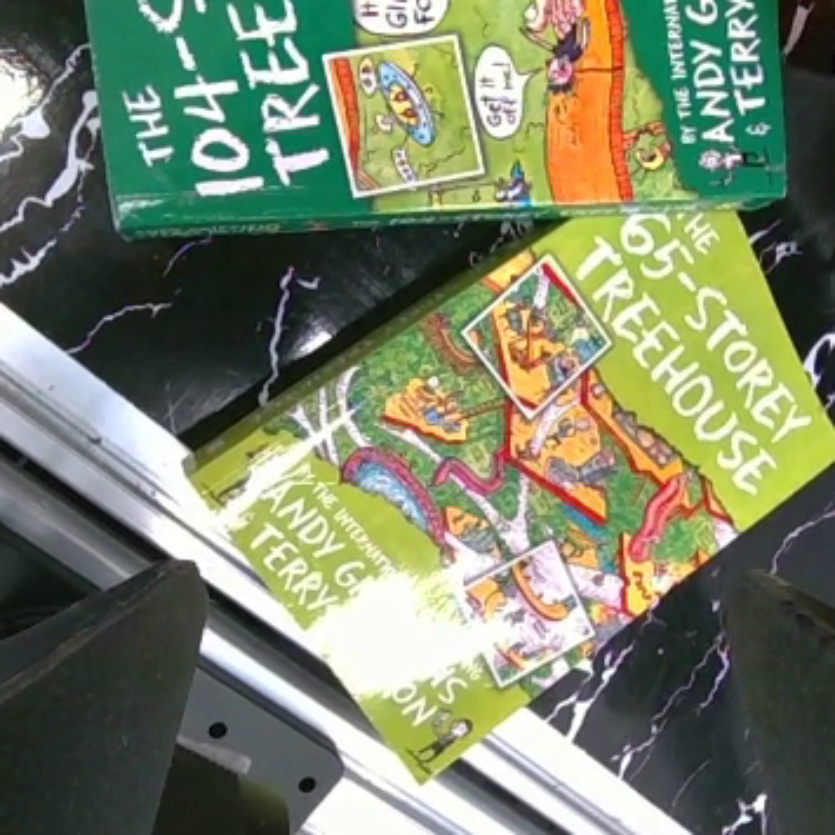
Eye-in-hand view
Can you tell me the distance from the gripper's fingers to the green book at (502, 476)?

15cm

